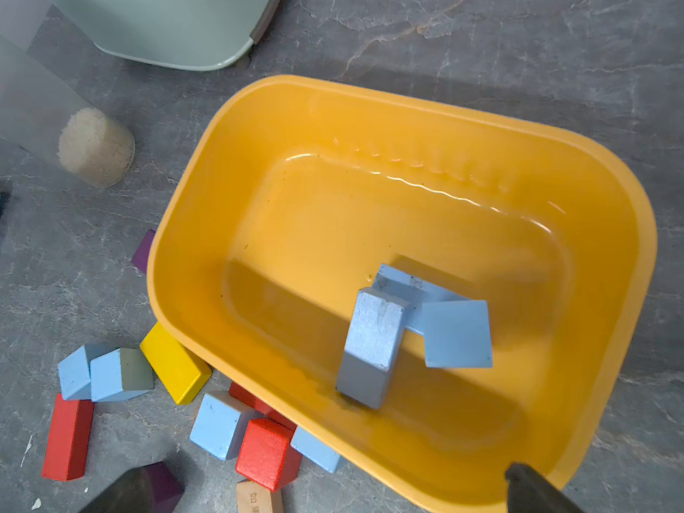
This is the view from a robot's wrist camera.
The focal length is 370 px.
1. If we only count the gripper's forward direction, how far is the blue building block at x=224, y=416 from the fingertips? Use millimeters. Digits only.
105
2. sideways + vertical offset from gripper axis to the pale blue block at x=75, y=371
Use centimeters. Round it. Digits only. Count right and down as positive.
-20, 10
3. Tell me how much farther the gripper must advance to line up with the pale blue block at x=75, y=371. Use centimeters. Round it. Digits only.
16
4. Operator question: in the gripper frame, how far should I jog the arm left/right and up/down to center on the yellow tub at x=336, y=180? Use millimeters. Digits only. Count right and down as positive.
5, -26
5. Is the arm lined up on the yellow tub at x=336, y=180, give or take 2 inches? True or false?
true
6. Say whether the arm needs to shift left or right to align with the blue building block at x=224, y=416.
left
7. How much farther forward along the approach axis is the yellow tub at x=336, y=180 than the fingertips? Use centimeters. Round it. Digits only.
20
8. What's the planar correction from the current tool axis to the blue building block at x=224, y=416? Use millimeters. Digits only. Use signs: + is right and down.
-65, 88
